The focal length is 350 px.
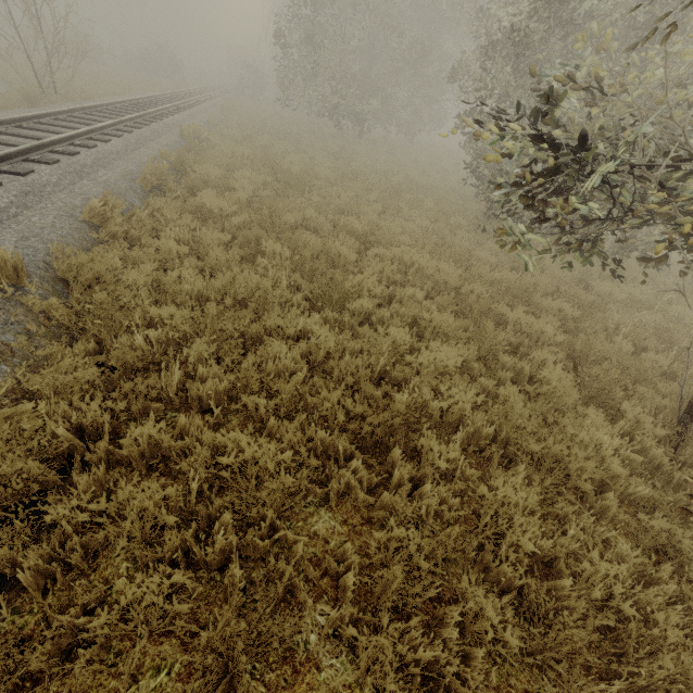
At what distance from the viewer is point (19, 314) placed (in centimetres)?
375

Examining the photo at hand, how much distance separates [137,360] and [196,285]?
157 centimetres

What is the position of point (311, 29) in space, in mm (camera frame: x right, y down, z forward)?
(-1737, -15630, 17155)

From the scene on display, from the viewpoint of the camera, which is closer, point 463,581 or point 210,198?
point 463,581

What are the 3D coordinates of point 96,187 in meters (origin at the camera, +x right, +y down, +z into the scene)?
(-4.93, -3.13, 6.85)

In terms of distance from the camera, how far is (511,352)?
5.83m

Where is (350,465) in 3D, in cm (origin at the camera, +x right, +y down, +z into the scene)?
(4, 111, 323)

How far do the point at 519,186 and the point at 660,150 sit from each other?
212 cm

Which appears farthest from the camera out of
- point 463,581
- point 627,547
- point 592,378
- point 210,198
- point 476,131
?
point 210,198

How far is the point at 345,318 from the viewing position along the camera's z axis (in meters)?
5.25

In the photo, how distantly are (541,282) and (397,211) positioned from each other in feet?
17.5

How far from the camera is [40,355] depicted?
3.61 meters

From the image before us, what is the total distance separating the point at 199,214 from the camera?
7255 mm

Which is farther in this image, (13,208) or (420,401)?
(13,208)

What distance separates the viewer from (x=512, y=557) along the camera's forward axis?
2.74 metres

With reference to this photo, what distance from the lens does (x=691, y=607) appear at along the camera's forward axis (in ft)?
8.78

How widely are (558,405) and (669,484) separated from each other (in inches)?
57.7

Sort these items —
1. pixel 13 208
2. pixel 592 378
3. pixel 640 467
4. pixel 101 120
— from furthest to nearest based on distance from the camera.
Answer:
pixel 101 120
pixel 13 208
pixel 592 378
pixel 640 467

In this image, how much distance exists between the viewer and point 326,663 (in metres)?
2.24

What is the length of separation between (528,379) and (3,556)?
5.74m

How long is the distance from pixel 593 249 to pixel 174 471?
6776 millimetres

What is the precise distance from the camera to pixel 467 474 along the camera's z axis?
3480 mm

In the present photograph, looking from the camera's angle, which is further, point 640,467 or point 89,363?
point 640,467
